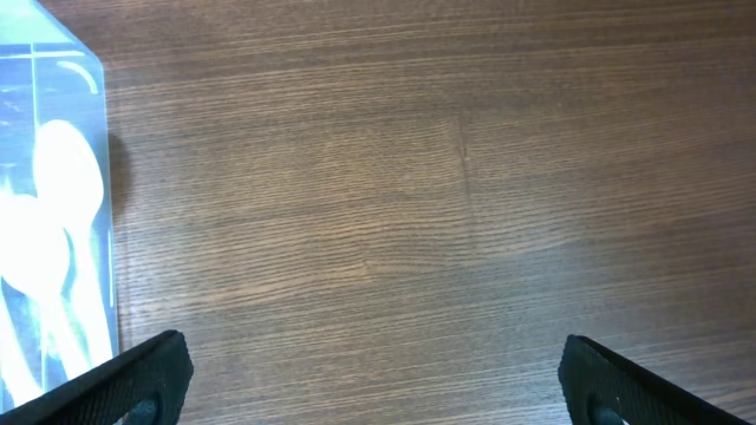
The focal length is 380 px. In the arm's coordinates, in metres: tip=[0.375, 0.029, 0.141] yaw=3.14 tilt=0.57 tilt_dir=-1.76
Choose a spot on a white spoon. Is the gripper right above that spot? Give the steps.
White spoon: pixel (64, 163)
Where the gripper would land: (347, 298)
Gap right in the picture ≈ -0.167 m
Gap up in the picture ≈ 0.079 m
Picture right, in the arm's axes = (cos(yaw), sin(yaw)) = (cos(3.14), sin(3.14)) = (-1.000, 0.002)
Picture up, in the arm's axes = (-sin(yaw), cos(yaw)) = (-0.002, -1.000)
Move = gap right × picture right + gap up × picture up = -0.167 × (-1.000, 0.002) + 0.079 × (-0.002, -1.000) = (0.167, -0.079) m
New position = tip + move = (0.375, 0.029) + (0.167, -0.079) = (0.542, -0.050) m
Distance to move = √(0.167² + (-0.079)²) = 0.185 m
Lined up (within 0.02 m)? 0.185 ≥ 0.02, so no
